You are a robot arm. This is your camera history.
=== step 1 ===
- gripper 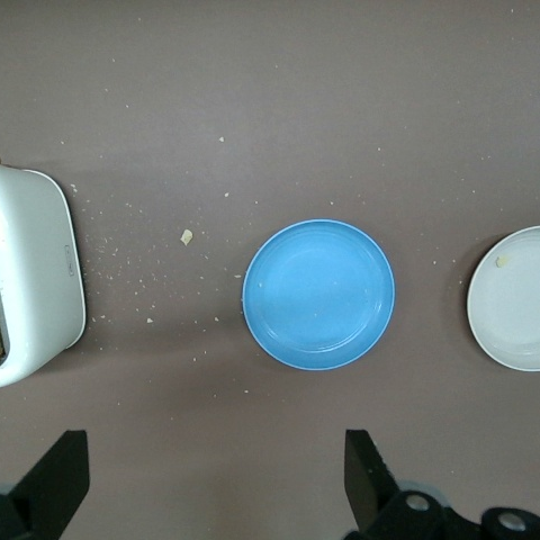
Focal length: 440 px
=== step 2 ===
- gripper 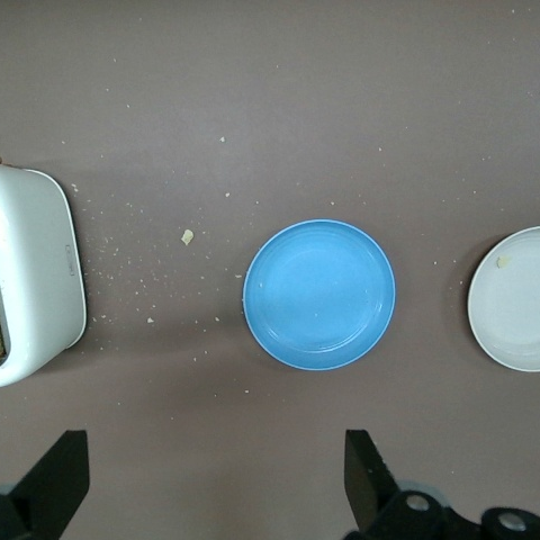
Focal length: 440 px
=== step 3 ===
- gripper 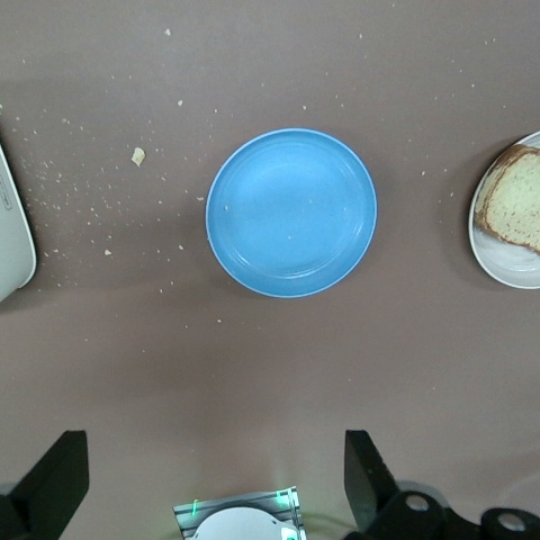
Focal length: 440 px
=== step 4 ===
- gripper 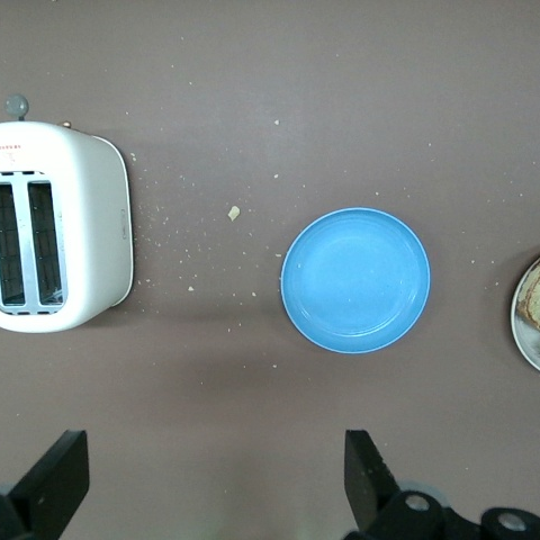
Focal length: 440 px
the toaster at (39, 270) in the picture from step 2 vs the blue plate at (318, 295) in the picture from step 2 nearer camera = toaster
